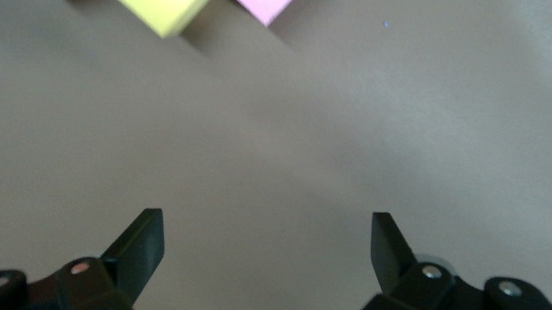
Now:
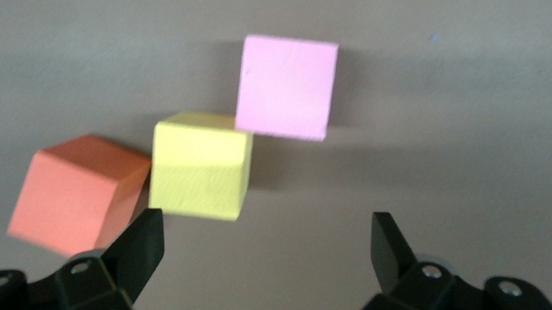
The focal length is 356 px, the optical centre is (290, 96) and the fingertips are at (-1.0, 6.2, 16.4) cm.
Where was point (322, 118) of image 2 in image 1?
[275, 10]
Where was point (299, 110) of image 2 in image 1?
out of view
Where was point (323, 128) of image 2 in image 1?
[270, 19]
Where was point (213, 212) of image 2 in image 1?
[148, 19]
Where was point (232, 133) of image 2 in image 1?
out of view
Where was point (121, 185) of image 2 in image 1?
out of view
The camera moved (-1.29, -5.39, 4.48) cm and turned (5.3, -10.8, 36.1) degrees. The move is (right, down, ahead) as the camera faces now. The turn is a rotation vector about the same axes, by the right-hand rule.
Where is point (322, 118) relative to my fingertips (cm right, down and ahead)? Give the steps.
In image 1: (275, 10)
Lens distortion: small
With the camera's turn undone = (275, 10) rotated by (-5.3, 10.8, -36.1) degrees = (301, 47)
Parallax in y = 47 − 118 = -71 px
Pixels from centre = 47 − 96 = -49 px
Depth = (focal length × move down − pixels from centre × move ahead) / parallax = (356 × (-5.39) − (-49) × 4.48) / (-71) = (-1918.84 − (-219.52)) / (-71) = -1699.32 / (-71) = 23.9 cm
Right of the camera = (x − centre x) × depth / focal length = (322 − 290) × 23.9 / 356 = 2.1 cm
Down from the camera = (y − centre y) × depth / focal length = (118 − 96) × 23.9 / 356 = 1.5 cm
Offset = (right, down, depth) − fingertips = (2.1, 1.5, 23.9) − (-1.0, 6.2, 16.4) = (3.1, -4.7, 7.5) cm
Would the fingertips close on that exact spot? no
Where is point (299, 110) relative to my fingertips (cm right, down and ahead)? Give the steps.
In image 1: out of view, so can't triangulate
Depth ≈ 23.3 cm
Right of the camera = (x − centre x) × depth / focal length = (299 − 290) × 23.3 / 356 = 0.6 cm
Down from the camera = (y − centre y) × depth / focal length = (110 − 96) × 23.3 / 356 = 0.9 cm
Offset = (right, down, depth) − fingertips = (0.6, 0.9, 23.3) − (-1.0, 6.2, 16.4) = (1.6, -5.3, 6.9) cm
Would the fingertips close on that exact spot? no
